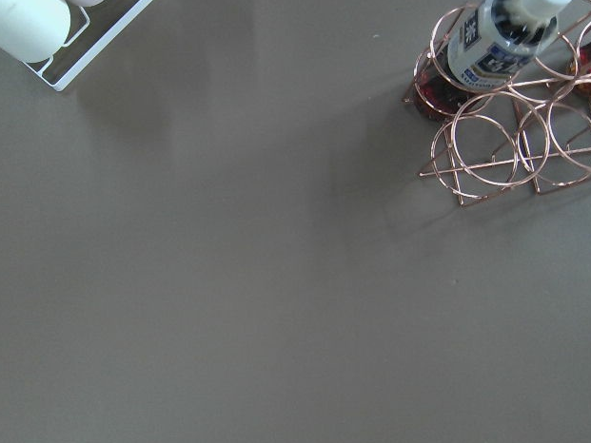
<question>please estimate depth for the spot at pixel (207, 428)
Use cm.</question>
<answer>45 centimeters.</answer>
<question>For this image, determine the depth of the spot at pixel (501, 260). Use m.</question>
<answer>0.46 meters.</answer>
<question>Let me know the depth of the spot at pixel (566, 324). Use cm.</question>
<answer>45 centimeters.</answer>
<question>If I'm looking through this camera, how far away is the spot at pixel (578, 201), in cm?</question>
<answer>47 centimeters.</answer>
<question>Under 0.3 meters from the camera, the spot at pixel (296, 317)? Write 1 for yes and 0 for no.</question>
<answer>0</answer>
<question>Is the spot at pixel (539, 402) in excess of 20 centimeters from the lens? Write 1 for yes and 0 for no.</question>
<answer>1</answer>
